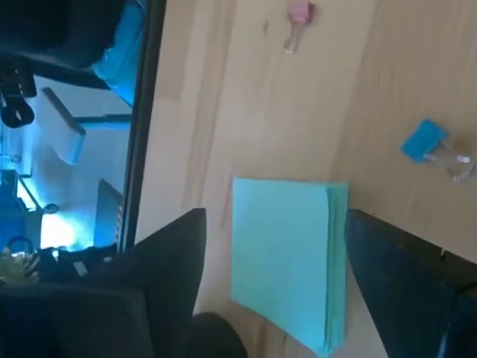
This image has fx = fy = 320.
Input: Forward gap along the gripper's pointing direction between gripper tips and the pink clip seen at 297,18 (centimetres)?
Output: 9.4 cm
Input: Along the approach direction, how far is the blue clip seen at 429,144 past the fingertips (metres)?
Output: 0.024 m
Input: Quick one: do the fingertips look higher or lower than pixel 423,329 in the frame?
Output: higher
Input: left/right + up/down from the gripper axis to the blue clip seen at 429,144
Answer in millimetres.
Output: right 61 mm; up 24 mm
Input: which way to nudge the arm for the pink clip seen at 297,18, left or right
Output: right
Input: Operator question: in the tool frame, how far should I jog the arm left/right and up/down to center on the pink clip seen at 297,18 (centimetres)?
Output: right 1.8 cm; up 7.5 cm
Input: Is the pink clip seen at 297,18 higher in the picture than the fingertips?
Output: yes
